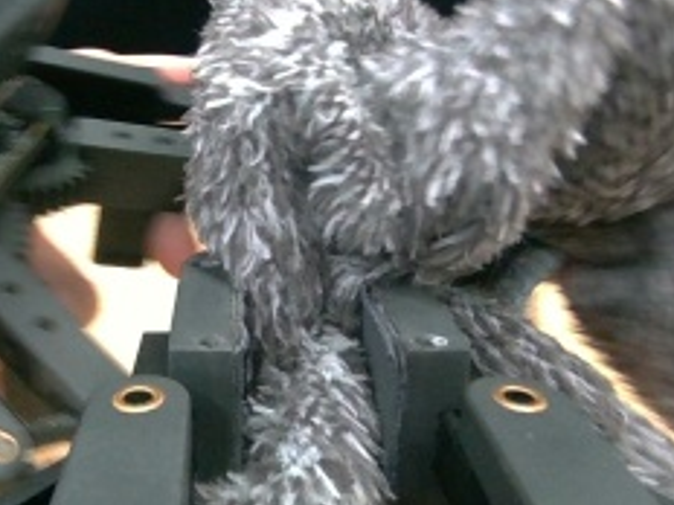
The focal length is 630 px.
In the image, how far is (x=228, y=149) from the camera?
0.088 meters

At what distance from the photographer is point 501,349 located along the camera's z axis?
95 mm

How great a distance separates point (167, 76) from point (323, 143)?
96 millimetres

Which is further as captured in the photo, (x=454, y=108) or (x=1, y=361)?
(x=1, y=361)

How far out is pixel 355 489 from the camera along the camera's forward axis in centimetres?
7.3

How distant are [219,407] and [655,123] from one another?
6.7cm

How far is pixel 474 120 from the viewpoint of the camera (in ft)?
0.273

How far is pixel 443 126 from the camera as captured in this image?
0.277ft

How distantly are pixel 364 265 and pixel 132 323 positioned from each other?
0.242 m

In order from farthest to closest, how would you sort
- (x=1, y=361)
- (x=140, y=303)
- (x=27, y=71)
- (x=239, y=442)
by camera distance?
(x=140, y=303)
(x=27, y=71)
(x=1, y=361)
(x=239, y=442)

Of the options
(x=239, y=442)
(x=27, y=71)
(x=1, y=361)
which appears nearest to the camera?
(x=239, y=442)

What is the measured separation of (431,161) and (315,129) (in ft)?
0.054

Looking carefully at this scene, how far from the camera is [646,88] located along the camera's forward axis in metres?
0.087

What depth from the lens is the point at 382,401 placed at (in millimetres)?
80

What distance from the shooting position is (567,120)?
0.274ft

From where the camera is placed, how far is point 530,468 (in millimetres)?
62

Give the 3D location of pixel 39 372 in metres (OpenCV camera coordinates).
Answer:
(-0.052, 0.021, 0.103)

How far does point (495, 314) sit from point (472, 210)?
1.8cm

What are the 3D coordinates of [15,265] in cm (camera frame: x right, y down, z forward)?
(-6.0, 0.2, 11.0)

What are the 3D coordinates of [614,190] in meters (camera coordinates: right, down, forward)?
(0.039, -0.009, 0.096)

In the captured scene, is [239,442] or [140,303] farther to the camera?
[140,303]

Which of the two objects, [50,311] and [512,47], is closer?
[512,47]

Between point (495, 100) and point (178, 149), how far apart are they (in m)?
0.090
